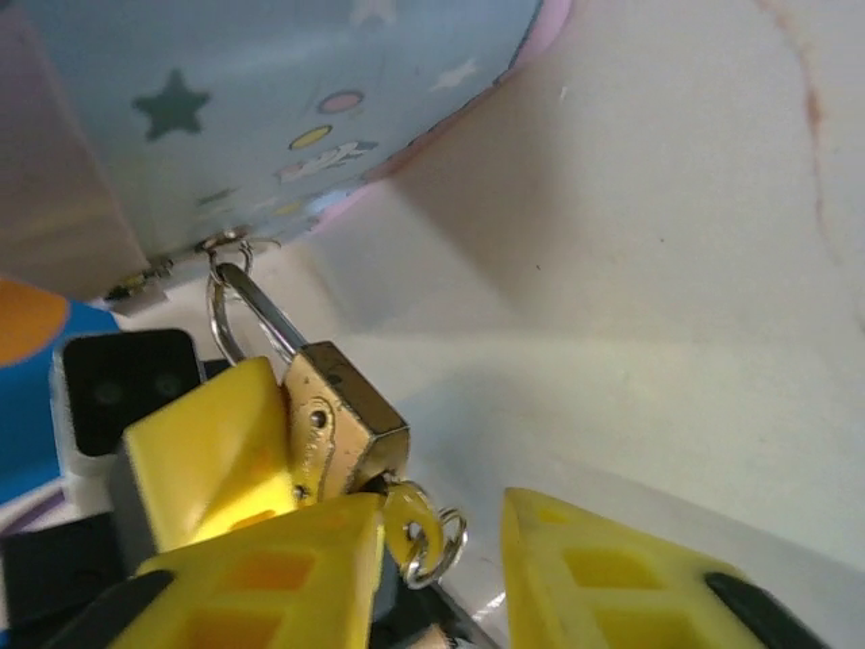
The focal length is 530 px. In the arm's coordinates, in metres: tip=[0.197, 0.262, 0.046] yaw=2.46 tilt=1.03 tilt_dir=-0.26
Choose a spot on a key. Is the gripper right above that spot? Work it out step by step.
Key: pixel (403, 518)
Spot straight below the gripper: (437, 514)
Offset right in the image ≈ -0.001 m
Offset up in the image ≈ 0.004 m
Image right, in the arm's axes = (cos(yaw), sin(yaw)) = (cos(2.46), sin(2.46)) = (-0.777, 0.630)
Image up, in the arm's axes = (-sin(yaw), cos(yaw)) = (-0.630, -0.777)
Move = offset right × image right + offset up × image up = -0.001 × (-0.777, 0.630) + 0.004 × (-0.630, -0.777) = (-0.002, -0.004) m
New position = tip + move = (0.197, 0.262) + (-0.002, -0.004) = (0.195, 0.258) m
Distance to move = √((-0.002)² + (-0.004)²) = 0.004 m
Lined up (within 0.02 m)? 0.004 < 0.02, so yes
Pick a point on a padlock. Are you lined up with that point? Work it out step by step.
Padlock: pixel (342, 422)
Spot straight below the gripper: (437, 514)
Offset right in the image ≈ -0.016 m
Offset up in the image ≈ 0.017 m
Image right, in the arm's axes = (cos(yaw), sin(yaw)) = (cos(2.46), sin(2.46)) = (-0.777, 0.630)
Image up, in the arm's axes = (-sin(yaw), cos(yaw)) = (-0.630, -0.777)
Move = offset right × image right + offset up × image up = -0.016 × (-0.777, 0.630) + 0.017 × (-0.630, -0.777) = (0.002, -0.023) m
New position = tip + move = (0.197, 0.262) + (0.002, -0.023) = (0.199, 0.239) m
Distance to move = √(0.002² + (-0.023)²) = 0.023 m
Lined up (within 0.02 m)? 0.023 ≥ 0.02, so no
